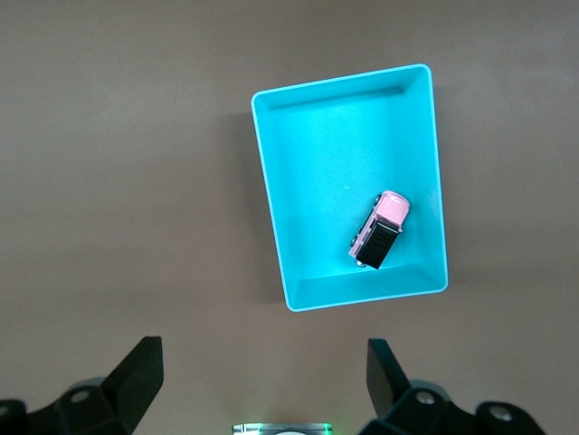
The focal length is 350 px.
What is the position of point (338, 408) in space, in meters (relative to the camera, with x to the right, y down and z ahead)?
(0.090, 0.363, 0.668)

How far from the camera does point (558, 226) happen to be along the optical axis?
59.0 cm

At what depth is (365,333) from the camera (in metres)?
0.638

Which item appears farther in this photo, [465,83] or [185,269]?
[185,269]

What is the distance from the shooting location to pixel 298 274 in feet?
2.045

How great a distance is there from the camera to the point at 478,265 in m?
0.608

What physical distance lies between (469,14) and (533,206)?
0.325 meters

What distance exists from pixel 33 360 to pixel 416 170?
785 mm

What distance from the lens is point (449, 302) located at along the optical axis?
0.622 metres

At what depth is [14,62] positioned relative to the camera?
568mm

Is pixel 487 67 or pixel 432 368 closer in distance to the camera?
pixel 487 67

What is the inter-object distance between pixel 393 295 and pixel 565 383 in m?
0.421

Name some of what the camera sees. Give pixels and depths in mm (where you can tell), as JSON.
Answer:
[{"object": "jeep", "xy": [380, 230], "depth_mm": 554}, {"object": "bin", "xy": [266, 190]}]

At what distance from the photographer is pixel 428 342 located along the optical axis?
2.089 feet

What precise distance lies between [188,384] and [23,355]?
0.322m

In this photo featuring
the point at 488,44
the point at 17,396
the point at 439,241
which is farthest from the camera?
the point at 17,396

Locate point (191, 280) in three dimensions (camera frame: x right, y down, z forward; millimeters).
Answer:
(-181, 111, 629)

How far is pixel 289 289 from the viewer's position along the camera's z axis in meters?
0.539
